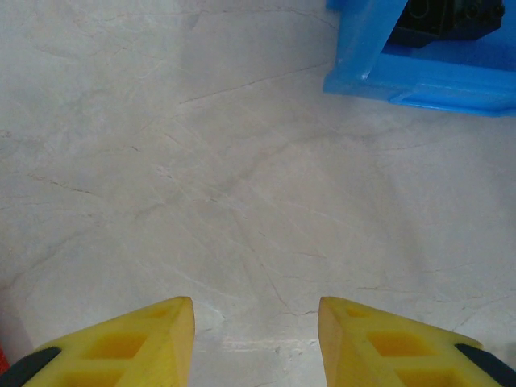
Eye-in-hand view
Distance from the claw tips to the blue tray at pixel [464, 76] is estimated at 6.2 inches.
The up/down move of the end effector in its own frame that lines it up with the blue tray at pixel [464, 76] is 2.2 inches up.
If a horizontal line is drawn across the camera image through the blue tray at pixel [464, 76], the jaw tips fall below it.
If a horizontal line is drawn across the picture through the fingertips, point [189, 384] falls below it.
